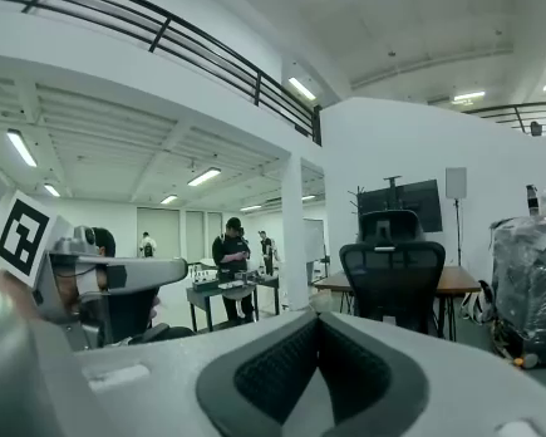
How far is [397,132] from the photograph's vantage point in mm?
2388

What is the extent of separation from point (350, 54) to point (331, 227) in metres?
5.251

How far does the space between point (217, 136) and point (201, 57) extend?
3.634 ft

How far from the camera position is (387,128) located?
251.1 cm

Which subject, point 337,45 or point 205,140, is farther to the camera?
point 337,45

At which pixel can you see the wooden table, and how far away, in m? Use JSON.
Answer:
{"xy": [461, 279], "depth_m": 0.784}

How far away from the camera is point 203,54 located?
208.2 cm

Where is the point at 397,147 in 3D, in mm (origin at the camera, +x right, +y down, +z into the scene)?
(1866, -1117, 2385)

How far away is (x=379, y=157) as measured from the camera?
259.1 cm

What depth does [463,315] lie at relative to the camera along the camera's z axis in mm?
1267

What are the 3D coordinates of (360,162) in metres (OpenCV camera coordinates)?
(1.427, -0.943, 2.825)

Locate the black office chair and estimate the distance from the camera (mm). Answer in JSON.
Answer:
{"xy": [397, 268], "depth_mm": 728}

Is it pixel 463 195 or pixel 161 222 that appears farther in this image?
pixel 161 222

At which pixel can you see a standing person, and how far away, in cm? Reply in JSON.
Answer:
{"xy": [230, 253], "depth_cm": 256.8}

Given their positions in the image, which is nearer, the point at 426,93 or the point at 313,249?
the point at 313,249

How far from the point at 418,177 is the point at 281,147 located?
2033 mm

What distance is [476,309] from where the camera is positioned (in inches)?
42.93

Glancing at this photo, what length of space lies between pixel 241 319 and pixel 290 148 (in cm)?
241.8

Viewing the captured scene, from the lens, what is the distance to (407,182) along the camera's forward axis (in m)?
2.252

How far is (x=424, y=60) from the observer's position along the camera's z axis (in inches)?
137.80
